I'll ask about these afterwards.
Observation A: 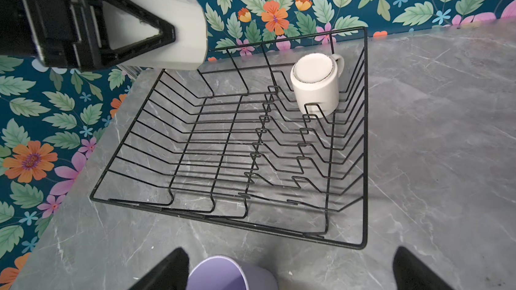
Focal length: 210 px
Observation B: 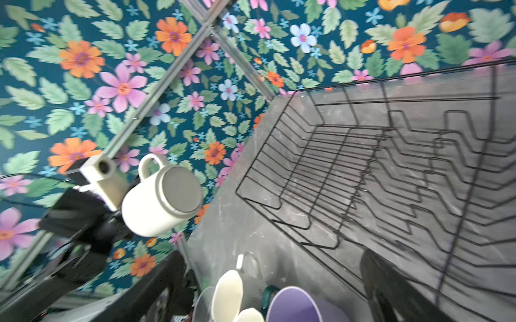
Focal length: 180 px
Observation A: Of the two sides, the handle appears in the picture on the right.
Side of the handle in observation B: left.
